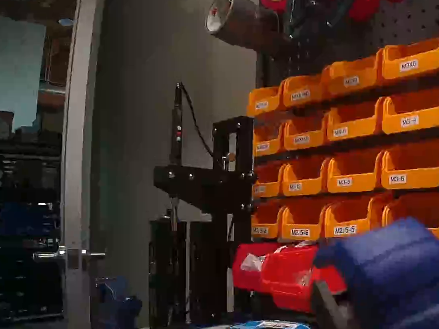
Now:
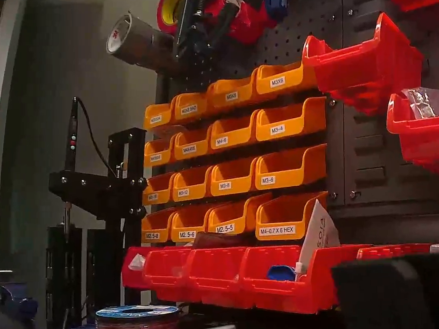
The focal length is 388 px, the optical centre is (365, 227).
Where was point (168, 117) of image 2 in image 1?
[276, 103]
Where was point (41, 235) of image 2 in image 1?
[132, 216]
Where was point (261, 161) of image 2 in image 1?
[387, 156]
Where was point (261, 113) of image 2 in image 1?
[388, 101]
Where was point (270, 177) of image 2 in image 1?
[400, 176]
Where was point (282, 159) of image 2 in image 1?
[406, 153]
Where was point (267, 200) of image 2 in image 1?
[392, 199]
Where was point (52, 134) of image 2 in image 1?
[141, 115]
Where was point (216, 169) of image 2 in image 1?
[333, 162]
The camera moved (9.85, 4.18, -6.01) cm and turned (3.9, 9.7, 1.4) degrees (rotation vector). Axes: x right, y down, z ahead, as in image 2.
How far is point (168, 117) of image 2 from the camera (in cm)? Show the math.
In image 1: (276, 103)
Lens distortion: too large to triangulate
Depth ≈ 70.7 cm
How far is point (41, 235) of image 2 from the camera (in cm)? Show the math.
In image 1: (132, 216)
Lens distortion: too large to triangulate
Depth ≈ 128.3 cm
